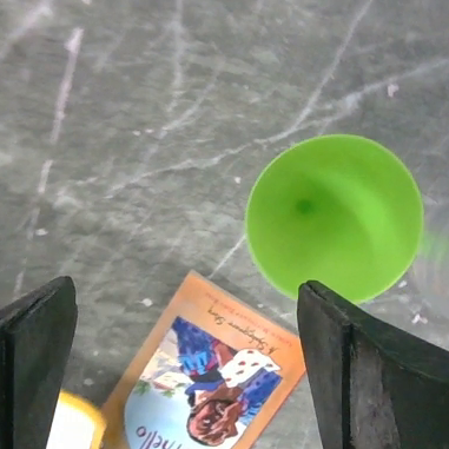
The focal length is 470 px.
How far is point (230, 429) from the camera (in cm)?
40.5
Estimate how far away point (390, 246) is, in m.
0.234
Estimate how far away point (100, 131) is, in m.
0.392
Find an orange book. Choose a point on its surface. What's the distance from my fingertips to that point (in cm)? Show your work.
Where the fingertips would meet: pixel (194, 282), depth ≈ 14.9 cm
Orange book: pixel (215, 369), depth ≈ 39.8 cm
Ahead = object depth - fingertip depth = 39.8 - 14.9 = 24.9 cm
Right of the fingertips ≈ 1.2 cm
Down from the fingertips ≈ 10.3 cm
Distance = sqrt(ahead^2 + right^2 + down^2) = sqrt(24.9^2 + 1.2^2 + 10.3^2) = 27.0 cm
